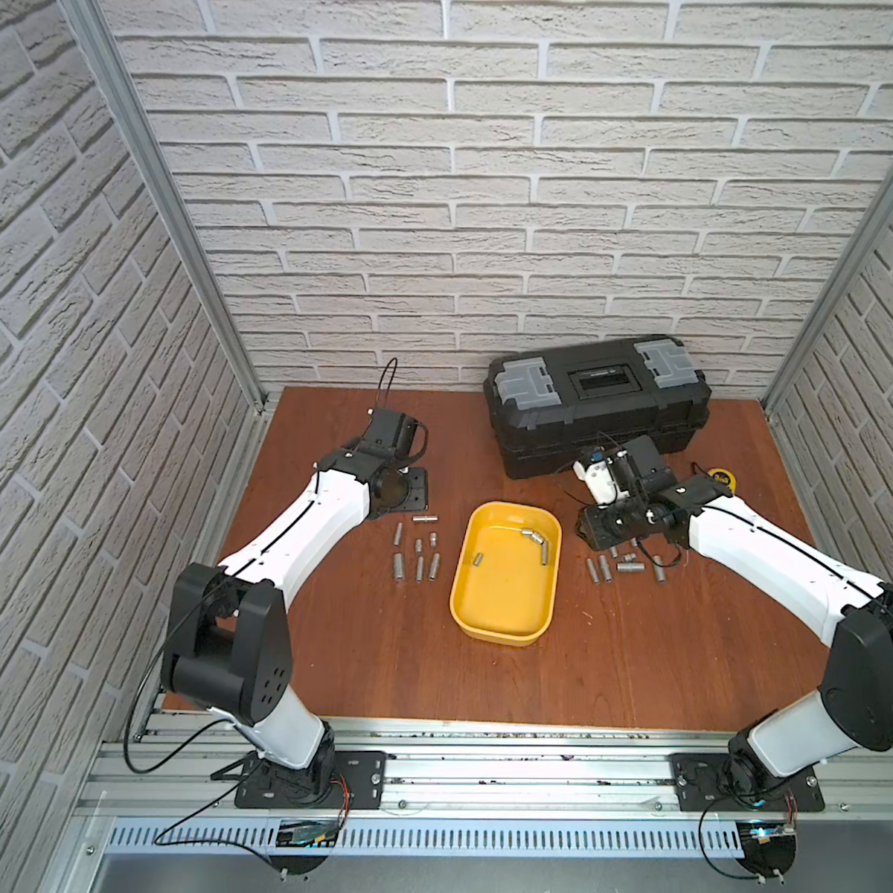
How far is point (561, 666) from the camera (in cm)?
86.6
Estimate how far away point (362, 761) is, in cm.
76.8
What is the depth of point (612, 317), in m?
1.113
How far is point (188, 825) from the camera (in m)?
0.606
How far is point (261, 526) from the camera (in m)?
1.024
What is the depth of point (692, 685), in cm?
84.8
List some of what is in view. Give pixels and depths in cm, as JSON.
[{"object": "black plastic toolbox", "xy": [549, 410], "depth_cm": 97.4}]
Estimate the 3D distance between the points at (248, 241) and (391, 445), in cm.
56.0
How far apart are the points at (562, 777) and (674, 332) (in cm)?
85.5
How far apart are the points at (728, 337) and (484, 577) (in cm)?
72.8
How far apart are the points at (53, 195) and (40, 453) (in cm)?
32.2
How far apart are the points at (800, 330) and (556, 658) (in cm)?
83.5
